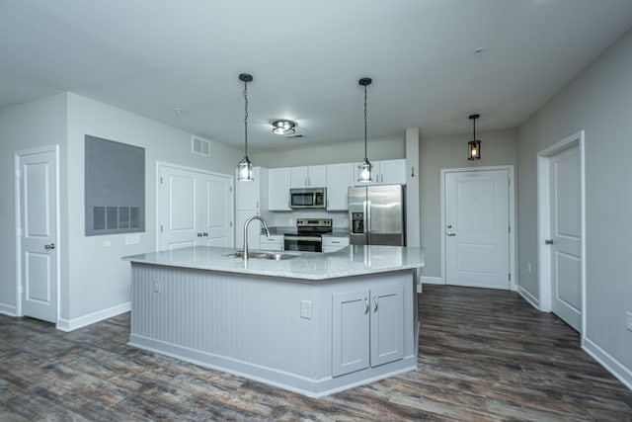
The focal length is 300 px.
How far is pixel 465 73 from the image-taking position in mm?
2842

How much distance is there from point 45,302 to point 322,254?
3302mm

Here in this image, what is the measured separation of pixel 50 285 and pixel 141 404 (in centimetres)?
236

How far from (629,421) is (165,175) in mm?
5135

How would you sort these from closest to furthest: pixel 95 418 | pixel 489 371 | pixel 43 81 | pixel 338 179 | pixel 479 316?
pixel 95 418 → pixel 489 371 → pixel 43 81 → pixel 479 316 → pixel 338 179

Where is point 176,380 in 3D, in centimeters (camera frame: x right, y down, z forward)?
(-107, 130, 230)

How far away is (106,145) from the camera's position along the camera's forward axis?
3602mm

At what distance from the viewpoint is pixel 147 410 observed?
6.41 ft

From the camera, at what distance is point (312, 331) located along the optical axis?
7.02ft

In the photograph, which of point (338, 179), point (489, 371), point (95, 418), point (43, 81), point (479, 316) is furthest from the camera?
point (338, 179)

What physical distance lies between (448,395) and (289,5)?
2808 mm

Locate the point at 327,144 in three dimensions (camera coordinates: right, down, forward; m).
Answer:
(0.21, -1.24, 5.64)

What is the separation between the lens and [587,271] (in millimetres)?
2734

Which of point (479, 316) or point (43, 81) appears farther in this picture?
point (479, 316)

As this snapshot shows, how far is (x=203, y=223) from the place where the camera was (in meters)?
5.05

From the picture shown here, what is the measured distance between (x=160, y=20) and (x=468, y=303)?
15.0 ft

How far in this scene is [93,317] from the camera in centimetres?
350

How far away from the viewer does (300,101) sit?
3.51 metres

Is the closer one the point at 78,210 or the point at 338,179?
the point at 78,210

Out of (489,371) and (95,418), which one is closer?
(95,418)

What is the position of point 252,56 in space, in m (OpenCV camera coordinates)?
(-0.54, -1.29, 2.53)

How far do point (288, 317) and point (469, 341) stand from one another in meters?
1.92

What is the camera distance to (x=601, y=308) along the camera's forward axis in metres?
2.53
